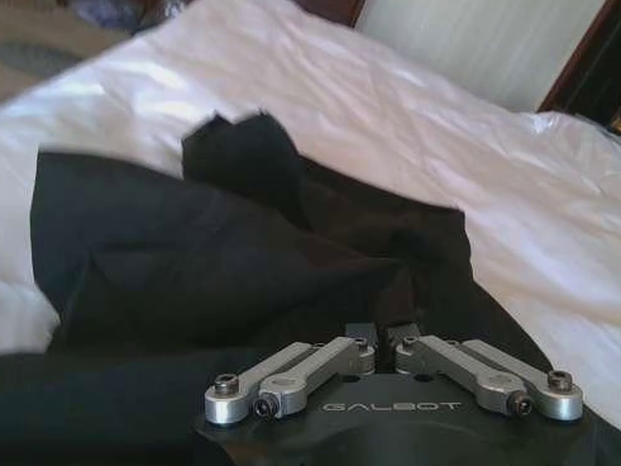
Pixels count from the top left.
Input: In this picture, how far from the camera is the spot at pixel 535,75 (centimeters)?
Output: Approximately 350.6 centimeters.
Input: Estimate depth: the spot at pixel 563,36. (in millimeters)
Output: It's about 3356 millimeters away.
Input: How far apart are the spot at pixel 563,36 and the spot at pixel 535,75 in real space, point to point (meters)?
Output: Straight line: 0.316 meters.
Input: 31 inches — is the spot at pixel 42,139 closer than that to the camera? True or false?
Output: true
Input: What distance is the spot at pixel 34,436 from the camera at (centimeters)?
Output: About 21.0 centimeters from the camera.
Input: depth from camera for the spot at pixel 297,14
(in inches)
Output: 57.3 inches or so.
